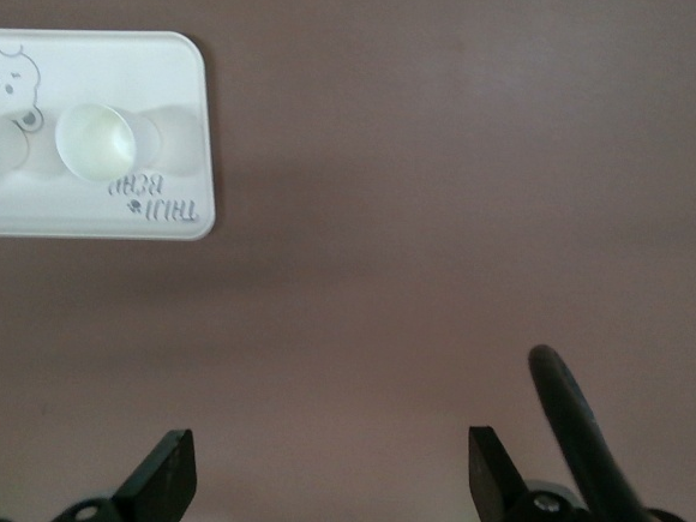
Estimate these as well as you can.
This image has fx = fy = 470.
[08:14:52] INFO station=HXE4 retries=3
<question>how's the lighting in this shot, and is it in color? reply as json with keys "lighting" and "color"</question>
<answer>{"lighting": "dim, with soft shadows", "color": true}</answer>
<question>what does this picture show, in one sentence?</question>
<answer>a white tray with white cups on it sits at the upper left of a plain brownish surface, with black gripper parts poking in along the bottom.</answer>
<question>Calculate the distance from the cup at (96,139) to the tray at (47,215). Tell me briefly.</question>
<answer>Around 14.0 centimeters.</answer>
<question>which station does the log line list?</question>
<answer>HXE4</answer>
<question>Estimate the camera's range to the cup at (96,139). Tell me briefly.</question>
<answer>About 48.1 centimeters.</answer>
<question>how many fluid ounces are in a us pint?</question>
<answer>16 fluid ounces</answer>
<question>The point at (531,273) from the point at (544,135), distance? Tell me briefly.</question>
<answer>Around 15.6 centimeters.</answer>
